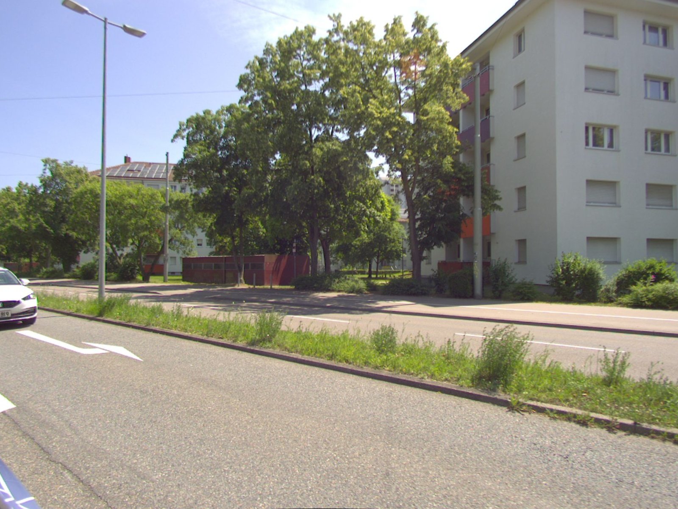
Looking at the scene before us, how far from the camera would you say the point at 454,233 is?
2021 centimetres

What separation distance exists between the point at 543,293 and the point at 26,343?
16.3 meters

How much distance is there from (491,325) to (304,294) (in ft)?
42.2

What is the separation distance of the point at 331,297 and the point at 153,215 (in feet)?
77.6

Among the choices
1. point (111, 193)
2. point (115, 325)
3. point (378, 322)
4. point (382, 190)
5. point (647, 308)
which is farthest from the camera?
point (111, 193)

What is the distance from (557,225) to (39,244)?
175 feet

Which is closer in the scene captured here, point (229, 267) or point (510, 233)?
point (510, 233)

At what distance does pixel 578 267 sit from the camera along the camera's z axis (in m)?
16.2

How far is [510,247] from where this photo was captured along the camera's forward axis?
22.8m

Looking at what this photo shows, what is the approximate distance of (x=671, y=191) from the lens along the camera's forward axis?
21.9 meters

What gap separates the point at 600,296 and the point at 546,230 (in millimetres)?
5446

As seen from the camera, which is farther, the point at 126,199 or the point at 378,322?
the point at 126,199

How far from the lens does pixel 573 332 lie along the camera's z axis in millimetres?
10090

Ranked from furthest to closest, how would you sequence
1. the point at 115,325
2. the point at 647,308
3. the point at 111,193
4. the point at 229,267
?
the point at 111,193
the point at 229,267
the point at 647,308
the point at 115,325

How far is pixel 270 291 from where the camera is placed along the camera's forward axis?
2558 cm

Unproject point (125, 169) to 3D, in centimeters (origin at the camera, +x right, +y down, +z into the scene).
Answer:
(-3454, -1332, 6731)

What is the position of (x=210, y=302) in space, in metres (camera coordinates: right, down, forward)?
(-6.16, 2.23, 20.07)

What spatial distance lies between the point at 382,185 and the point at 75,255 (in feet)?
141

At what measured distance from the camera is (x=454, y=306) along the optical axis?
15.3 meters

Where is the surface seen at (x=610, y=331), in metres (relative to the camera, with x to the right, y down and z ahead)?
(6.40, 1.77, 10.19)

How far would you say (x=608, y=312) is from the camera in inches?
509

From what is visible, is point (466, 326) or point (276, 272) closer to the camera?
point (466, 326)

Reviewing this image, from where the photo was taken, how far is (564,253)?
16.8 meters
